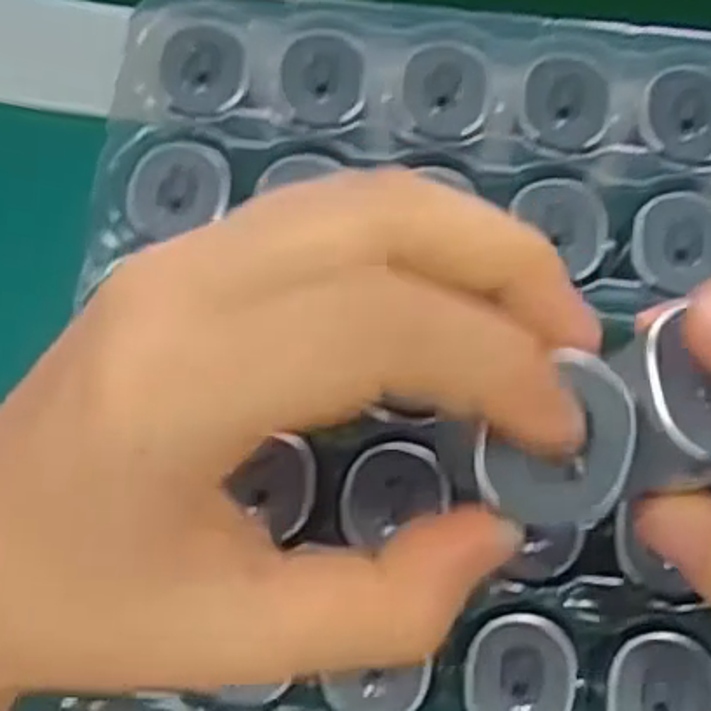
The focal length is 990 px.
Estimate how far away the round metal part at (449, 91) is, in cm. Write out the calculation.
Opposite edges: (444, 42), (444, 140)
Real span ≈ 2.8 cm
Apparent span = 140 - 42 = 98 px
Depth = focal length × real span / apparent span = 990 × 2.8 / 98 = 28.3 cm
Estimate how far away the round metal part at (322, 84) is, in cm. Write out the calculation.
Opposite edges: (322, 30), (322, 127)
Real span ≈ 2.8 cm
Apparent span = 127 - 30 = 97 px
Depth = focal length × real span / apparent span = 990 × 2.8 / 97 = 28.6 cm
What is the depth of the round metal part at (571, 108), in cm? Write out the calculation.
Opposite edges: (567, 55), (567, 152)
Real span ≈ 2.8 cm
Apparent span = 152 - 55 = 97 px
Depth = focal length × real span / apparent span = 990 × 2.8 / 97 = 28.6 cm
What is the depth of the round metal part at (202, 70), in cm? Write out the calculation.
Opposite edges: (202, 24), (202, 116)
Real span ≈ 2.6 cm
Apparent span = 116 - 24 = 92 px
Depth = focal length × real span / apparent span = 990 × 2.6 / 92 = 28.0 cm
